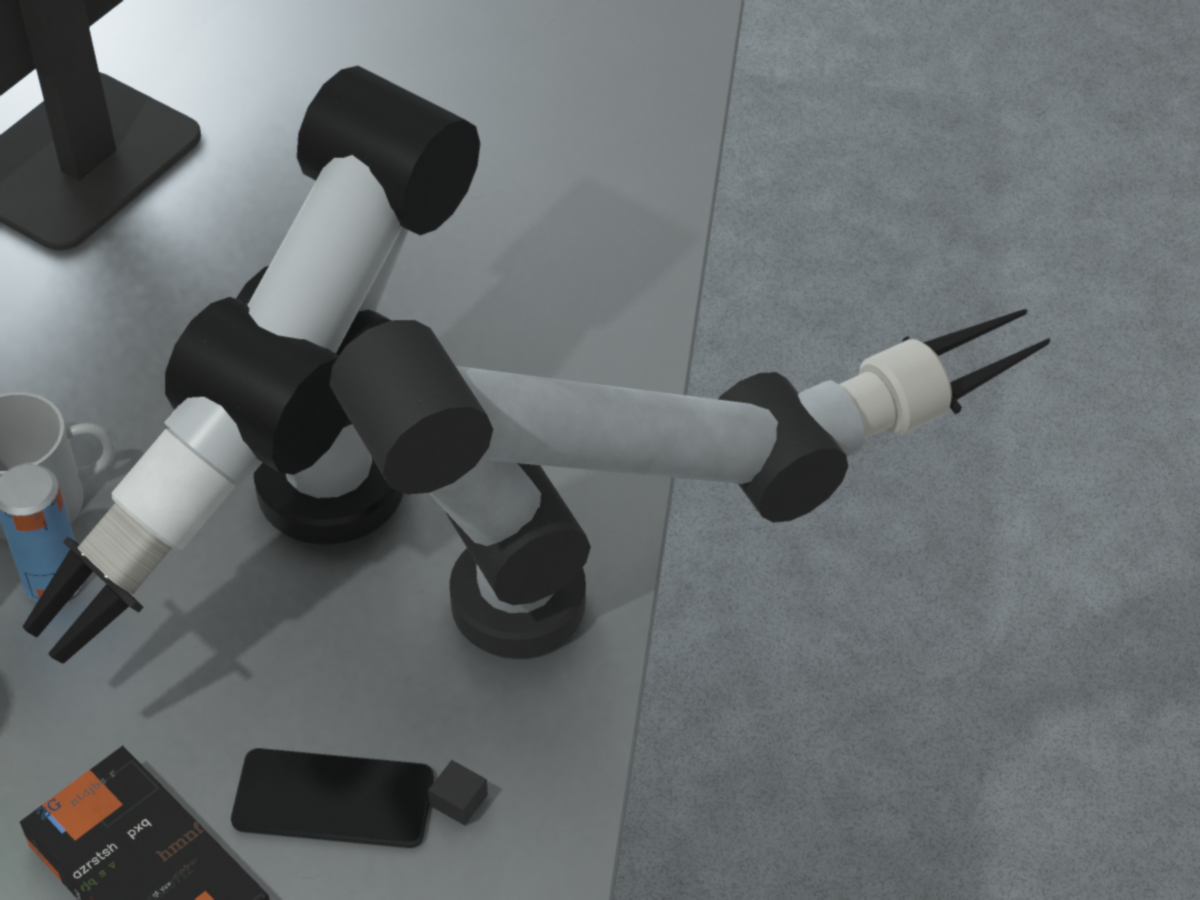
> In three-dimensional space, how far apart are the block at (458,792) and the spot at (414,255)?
Straight line: 0.62 meters.
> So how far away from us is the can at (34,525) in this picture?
Its depth is about 1.78 meters.
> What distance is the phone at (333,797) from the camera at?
1.74 meters, roughly.
